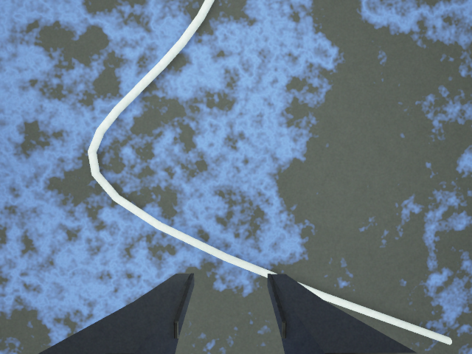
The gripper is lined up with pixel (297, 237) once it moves 0.04 m right and 0.00 m up.
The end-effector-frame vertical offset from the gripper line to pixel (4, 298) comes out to 0.03 m down.
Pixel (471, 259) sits 0.16 m from the camera.
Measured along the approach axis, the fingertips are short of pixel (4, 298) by 0.04 m.
